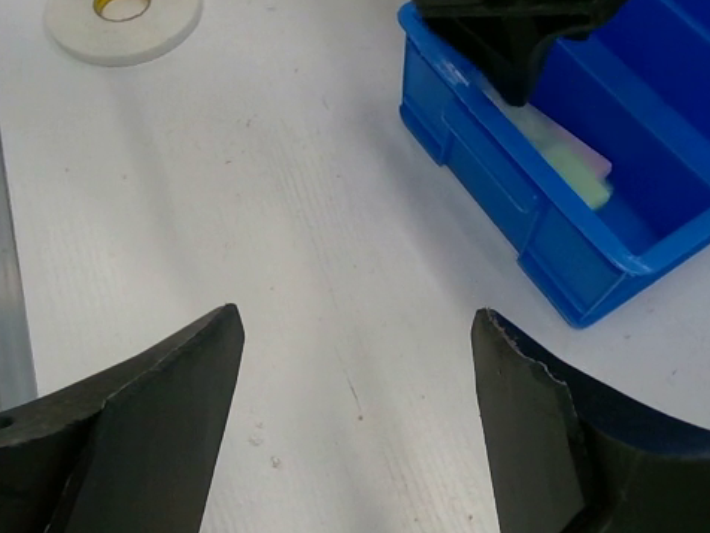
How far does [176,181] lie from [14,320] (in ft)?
0.40

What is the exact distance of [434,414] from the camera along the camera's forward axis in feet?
1.01

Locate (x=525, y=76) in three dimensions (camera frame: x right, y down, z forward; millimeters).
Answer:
(80, -89, 269)

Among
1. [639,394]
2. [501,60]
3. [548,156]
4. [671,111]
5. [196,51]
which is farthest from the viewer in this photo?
[196,51]

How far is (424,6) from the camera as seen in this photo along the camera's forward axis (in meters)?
0.27

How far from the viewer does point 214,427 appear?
0.433 feet

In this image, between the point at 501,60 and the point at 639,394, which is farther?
the point at 639,394

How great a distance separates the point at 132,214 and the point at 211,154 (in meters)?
0.06

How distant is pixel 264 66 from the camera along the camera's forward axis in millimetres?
418

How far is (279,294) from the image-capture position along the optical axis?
33.9cm

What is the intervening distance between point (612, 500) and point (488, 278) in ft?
0.93

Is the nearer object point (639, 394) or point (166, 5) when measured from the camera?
point (639, 394)

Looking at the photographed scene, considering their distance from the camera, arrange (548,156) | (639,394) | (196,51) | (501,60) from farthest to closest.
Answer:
(196,51) > (548,156) > (639,394) > (501,60)

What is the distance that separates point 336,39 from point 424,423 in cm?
28.3

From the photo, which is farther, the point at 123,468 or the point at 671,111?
the point at 671,111

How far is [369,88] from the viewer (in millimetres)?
409

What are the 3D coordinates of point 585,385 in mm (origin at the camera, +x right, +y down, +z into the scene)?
(38, 19, 94)

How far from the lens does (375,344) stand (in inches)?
12.80

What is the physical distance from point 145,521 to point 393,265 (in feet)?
0.86

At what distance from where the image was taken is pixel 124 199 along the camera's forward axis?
36.9 centimetres

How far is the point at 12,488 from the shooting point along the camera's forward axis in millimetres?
60

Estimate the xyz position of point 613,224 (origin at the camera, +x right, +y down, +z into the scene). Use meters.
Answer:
(0.159, -0.026, 0.352)

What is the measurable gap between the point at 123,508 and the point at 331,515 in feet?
0.72
